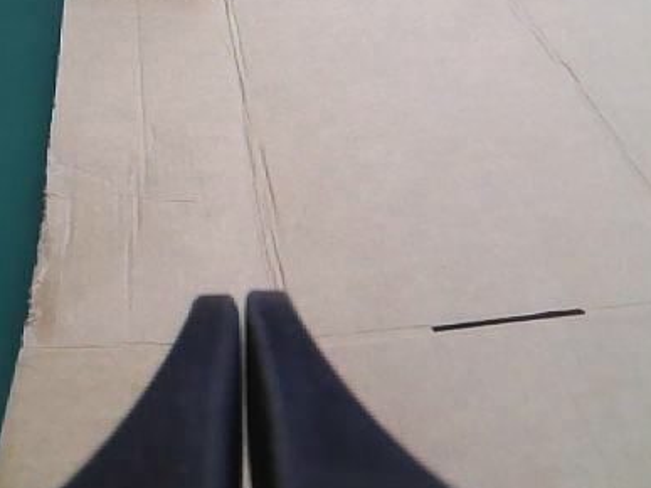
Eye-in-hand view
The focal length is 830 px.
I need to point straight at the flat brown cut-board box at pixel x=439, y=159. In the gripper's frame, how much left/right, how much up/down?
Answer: right by 96 mm, down by 73 mm
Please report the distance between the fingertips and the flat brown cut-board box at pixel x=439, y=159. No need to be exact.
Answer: 277 mm
